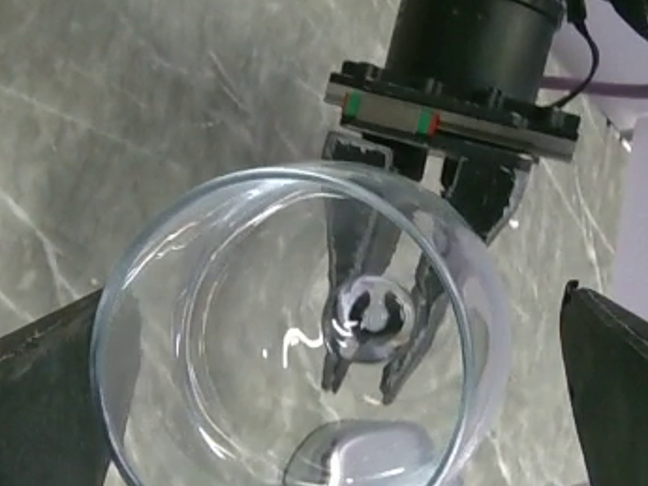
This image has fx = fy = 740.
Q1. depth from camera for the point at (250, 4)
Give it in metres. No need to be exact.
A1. 0.41

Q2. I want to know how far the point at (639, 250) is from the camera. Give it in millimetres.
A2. 683

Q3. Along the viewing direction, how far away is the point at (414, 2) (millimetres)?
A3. 248

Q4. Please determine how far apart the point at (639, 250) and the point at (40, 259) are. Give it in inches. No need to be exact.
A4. 22

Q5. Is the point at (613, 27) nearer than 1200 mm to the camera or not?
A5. Yes

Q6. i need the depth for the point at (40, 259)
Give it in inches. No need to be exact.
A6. 13

